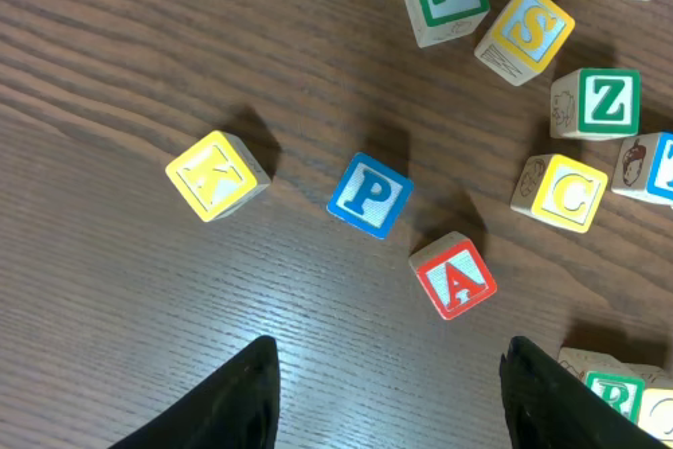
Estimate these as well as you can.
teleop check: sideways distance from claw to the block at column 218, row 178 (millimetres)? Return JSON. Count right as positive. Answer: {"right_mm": -74}
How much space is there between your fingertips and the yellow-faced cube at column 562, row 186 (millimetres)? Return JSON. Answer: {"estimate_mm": 141}
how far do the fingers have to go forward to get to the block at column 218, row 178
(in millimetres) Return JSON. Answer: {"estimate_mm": 107}
